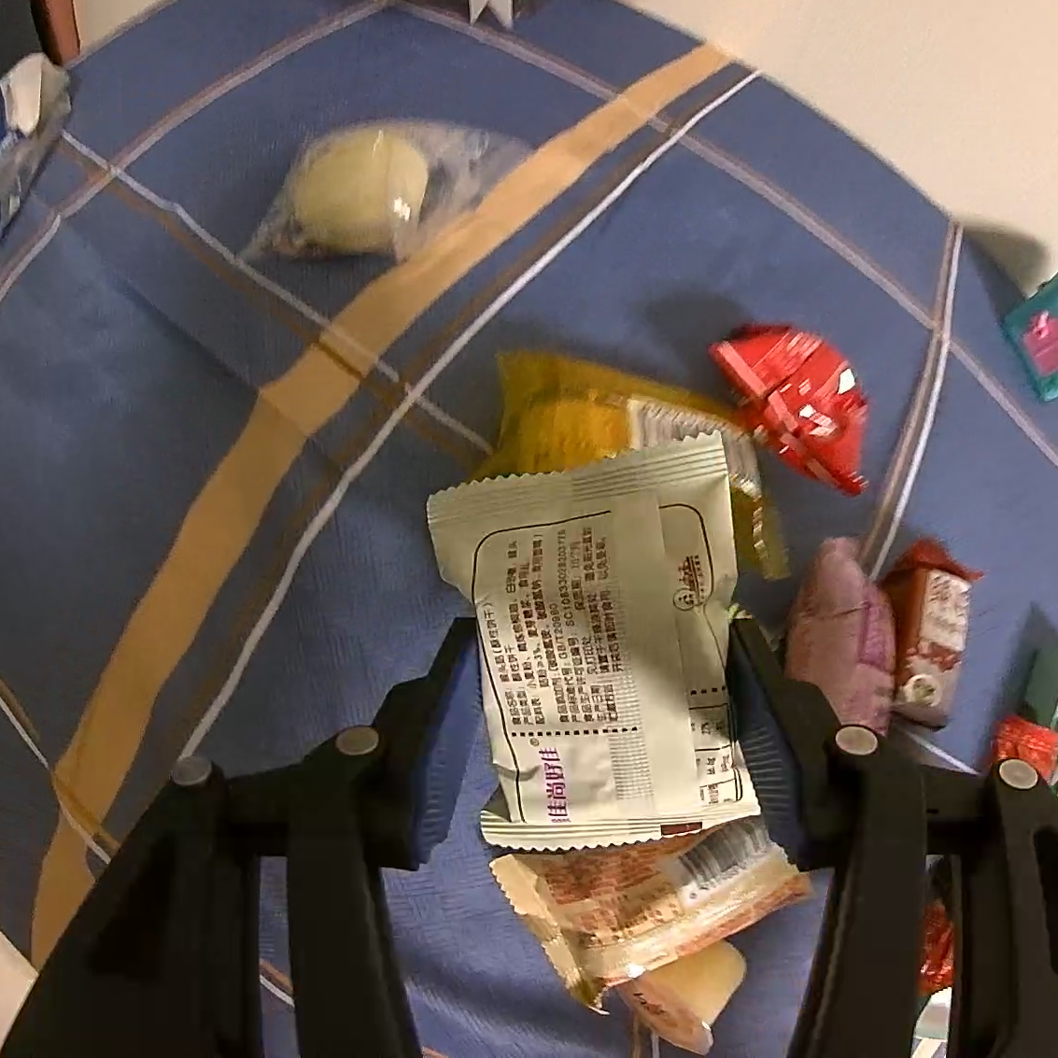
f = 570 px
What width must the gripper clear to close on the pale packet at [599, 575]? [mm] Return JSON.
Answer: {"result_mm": 47}
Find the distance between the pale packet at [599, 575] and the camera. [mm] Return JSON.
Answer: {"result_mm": 106}
